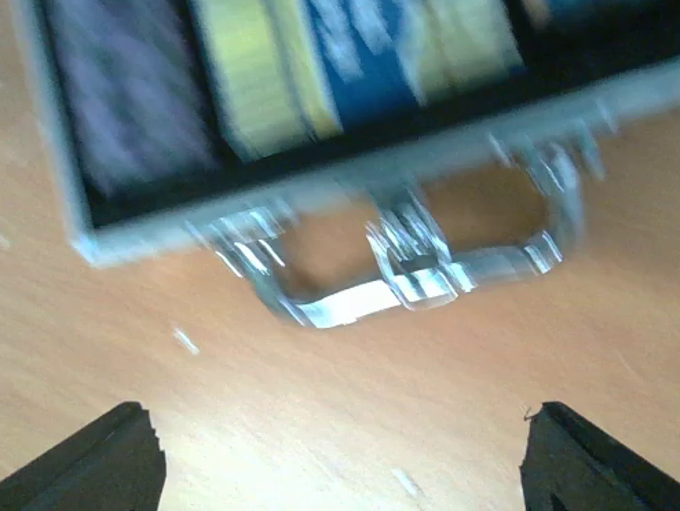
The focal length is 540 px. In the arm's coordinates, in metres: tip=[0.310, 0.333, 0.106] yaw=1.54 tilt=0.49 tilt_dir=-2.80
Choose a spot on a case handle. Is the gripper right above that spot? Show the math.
Case handle: pixel (420, 274)
Where the gripper would land: (392, 338)
Gap right in the image: about 0.010 m
Gap up in the image: about 0.022 m
Image right, in the arm's axes = (cos(yaw), sin(yaw)) = (cos(1.54), sin(1.54)) = (0.031, 1.000)
Image up, in the arm's axes = (-sin(yaw), cos(yaw)) = (-1.000, 0.031)
Move = gap right * image right + gap up * image up = 0.010 * (0.031, 1.000) + 0.022 * (-1.000, 0.031) = (-0.022, 0.011) m
Goal = tip + move = (0.310, 0.333) + (-0.022, 0.011) = (0.288, 0.344) m
Distance to move = sqrt((-0.022)^2 + 0.011^2) = 0.025 m
Lined up (within 0.02 m)? 0.025 >= 0.02, so no
